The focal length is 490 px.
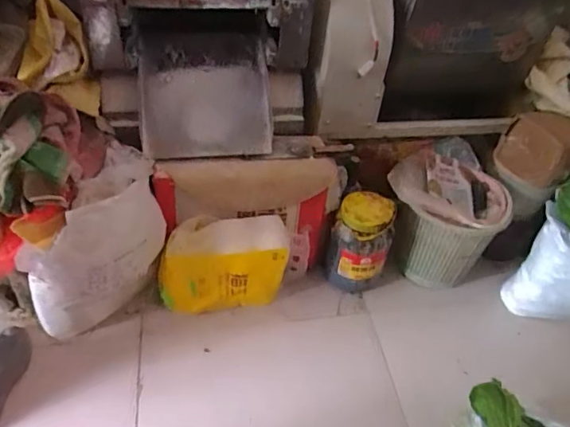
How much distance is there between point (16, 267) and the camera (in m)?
1.106

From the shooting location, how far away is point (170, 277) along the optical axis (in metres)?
1.232

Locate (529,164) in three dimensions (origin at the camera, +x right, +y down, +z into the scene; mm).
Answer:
(635, -127, 1269)

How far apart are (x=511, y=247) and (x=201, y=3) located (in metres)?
1.147

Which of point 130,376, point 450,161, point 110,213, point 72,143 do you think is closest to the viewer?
point 110,213

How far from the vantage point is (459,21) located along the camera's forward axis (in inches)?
44.48

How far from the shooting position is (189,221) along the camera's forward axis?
1217 millimetres

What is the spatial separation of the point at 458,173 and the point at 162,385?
3.104ft

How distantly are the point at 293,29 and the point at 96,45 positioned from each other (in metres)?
0.464

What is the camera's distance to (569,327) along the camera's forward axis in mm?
1336

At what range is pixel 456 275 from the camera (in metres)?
1.433

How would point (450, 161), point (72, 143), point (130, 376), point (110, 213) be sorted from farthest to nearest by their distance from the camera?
point (450, 161), point (130, 376), point (72, 143), point (110, 213)

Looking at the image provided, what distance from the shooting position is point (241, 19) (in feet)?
3.766

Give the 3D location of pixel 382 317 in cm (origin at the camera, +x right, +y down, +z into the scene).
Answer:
(27.5, 29.3, 137.8)

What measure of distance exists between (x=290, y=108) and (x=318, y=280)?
489 millimetres

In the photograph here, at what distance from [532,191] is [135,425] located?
116.0 cm

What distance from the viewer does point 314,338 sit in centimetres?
128.5

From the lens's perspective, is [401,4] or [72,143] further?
[401,4]

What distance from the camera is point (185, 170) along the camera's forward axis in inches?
46.54

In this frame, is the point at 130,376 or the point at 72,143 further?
the point at 130,376

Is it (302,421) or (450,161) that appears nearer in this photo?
(302,421)

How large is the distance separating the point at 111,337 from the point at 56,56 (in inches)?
27.58

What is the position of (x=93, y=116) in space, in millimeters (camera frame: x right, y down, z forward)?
(-447, -226, 1140)
